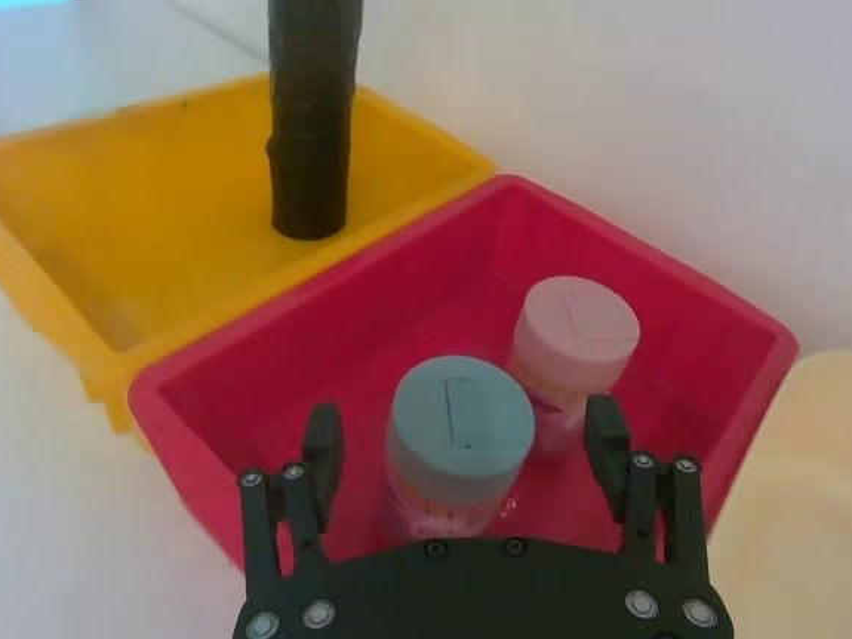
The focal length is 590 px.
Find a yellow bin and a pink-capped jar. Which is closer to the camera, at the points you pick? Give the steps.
Yellow bin: at (120, 226), depth ≈ 35.5 cm
Pink-capped jar: at (575, 340), depth ≈ 23.5 cm
Compare the depths: 23.5 < 35.5
Closer to the camera: pink-capped jar
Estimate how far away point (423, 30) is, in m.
0.43
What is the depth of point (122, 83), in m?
0.49
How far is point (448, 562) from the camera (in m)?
0.11
